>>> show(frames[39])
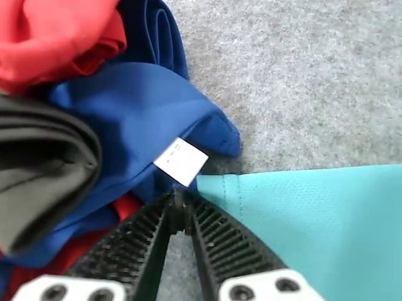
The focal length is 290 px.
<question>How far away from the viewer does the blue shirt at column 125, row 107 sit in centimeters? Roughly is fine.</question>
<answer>Approx. 11 cm.</answer>
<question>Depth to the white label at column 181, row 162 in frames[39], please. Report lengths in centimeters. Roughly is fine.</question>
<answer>Approx. 11 cm.</answer>
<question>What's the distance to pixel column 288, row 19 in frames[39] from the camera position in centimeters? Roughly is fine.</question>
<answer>Approx. 18 cm.</answer>
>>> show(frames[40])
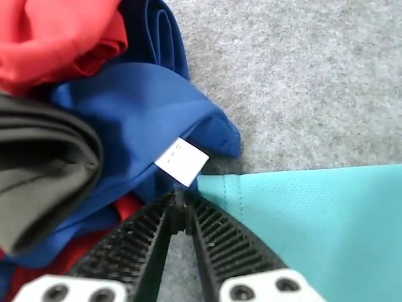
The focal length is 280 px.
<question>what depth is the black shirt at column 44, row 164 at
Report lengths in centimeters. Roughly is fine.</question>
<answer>Approx. 9 cm.</answer>
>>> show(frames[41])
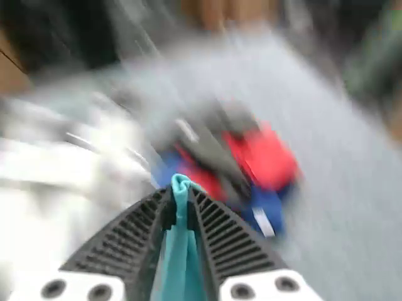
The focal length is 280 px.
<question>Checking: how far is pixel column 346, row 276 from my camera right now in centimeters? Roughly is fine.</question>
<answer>Approx. 36 cm.</answer>
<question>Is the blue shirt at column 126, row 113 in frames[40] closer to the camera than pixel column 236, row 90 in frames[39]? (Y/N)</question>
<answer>Y.</answer>
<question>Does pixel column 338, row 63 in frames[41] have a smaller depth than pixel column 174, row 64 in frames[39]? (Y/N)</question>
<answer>N.</answer>
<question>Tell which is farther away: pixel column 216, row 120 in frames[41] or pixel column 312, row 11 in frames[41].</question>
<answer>Pixel column 312, row 11 in frames[41].</answer>
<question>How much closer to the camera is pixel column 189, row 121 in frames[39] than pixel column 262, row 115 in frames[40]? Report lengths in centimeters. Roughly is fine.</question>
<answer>4 cm.</answer>
